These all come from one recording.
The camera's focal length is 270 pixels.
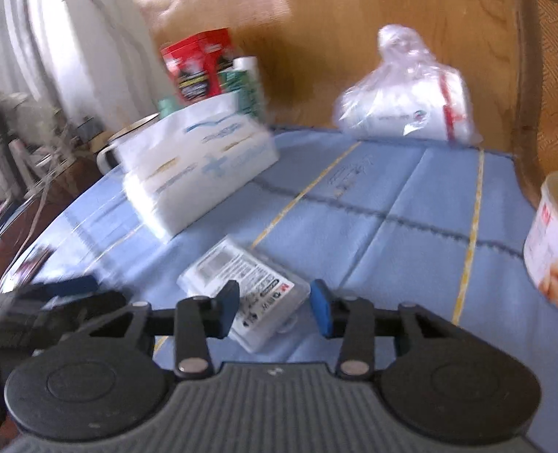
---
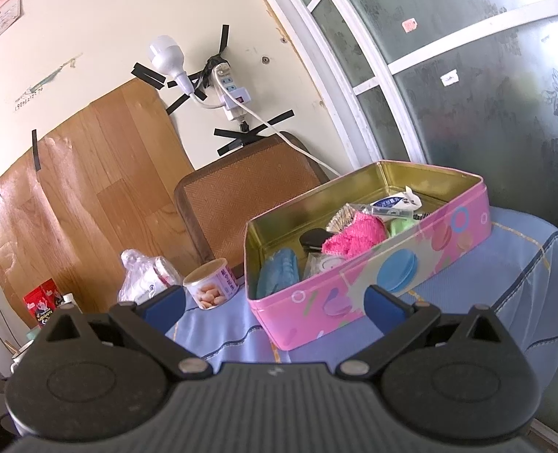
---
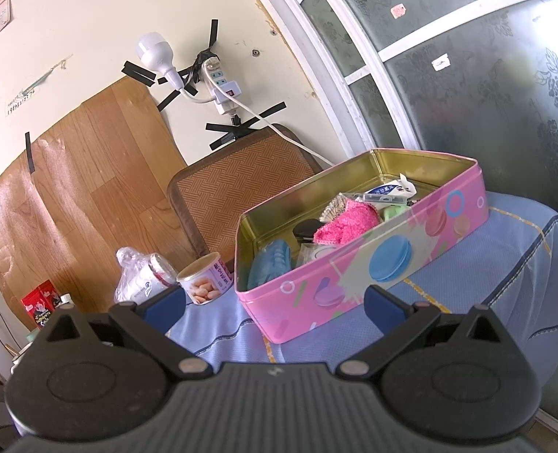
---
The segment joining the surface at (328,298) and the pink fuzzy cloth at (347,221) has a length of 10.5 cm.
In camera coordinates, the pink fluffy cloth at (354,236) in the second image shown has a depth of 31.7 cm.
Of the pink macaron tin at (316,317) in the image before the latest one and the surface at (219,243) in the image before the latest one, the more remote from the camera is the surface at (219,243) in the image before the latest one.
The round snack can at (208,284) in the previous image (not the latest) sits 41.1 cm from the camera.
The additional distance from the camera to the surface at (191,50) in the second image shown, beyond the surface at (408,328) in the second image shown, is 53.2 cm.
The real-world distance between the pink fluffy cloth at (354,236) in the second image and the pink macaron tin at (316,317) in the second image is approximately 11.5 cm.
